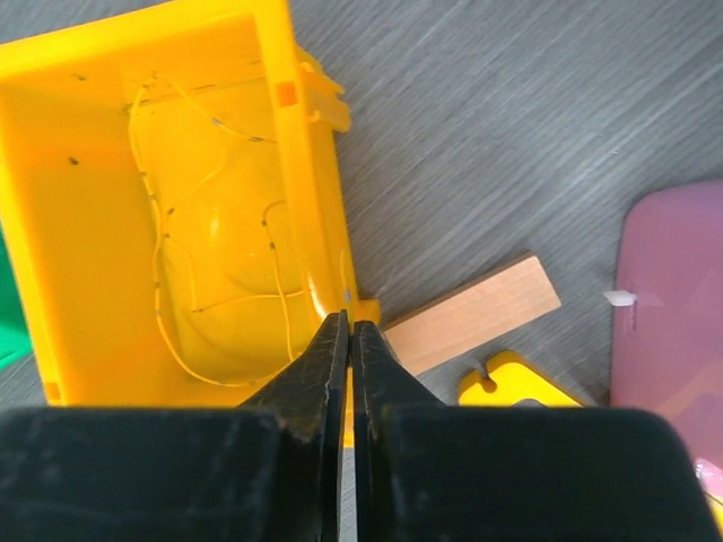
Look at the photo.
If I tell the robot to shift its gripper leftward in the camera frame, will that help it reach the wooden block at <491, 305>?
Answer: no
If the robot kept only the right half of the image, would the wooden block at <491, 305> still be visible?
Answer: yes
